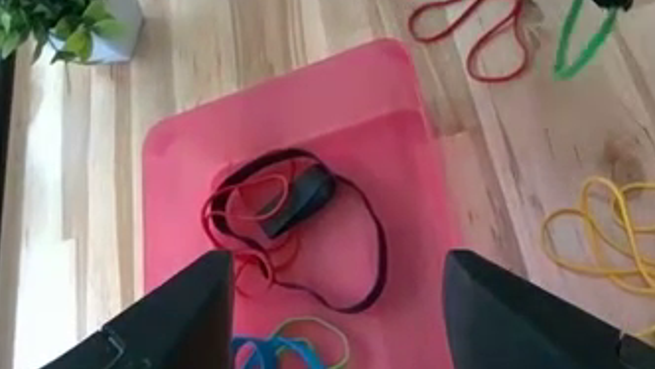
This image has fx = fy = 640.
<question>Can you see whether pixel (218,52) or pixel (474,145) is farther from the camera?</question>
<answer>pixel (218,52)</answer>
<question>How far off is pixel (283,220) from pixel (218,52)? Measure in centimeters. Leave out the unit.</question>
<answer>17.9</answer>
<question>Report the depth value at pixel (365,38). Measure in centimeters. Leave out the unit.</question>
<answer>46.8</answer>
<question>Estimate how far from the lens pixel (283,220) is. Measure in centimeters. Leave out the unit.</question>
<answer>41.9</answer>
